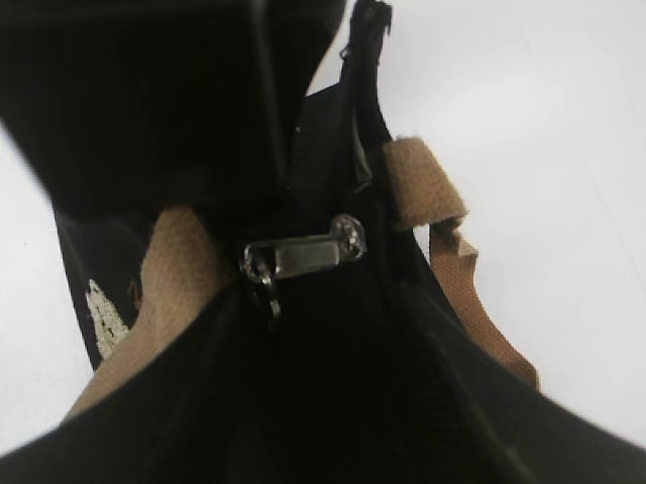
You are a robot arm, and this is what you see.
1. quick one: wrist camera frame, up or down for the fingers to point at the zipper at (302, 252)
Up.
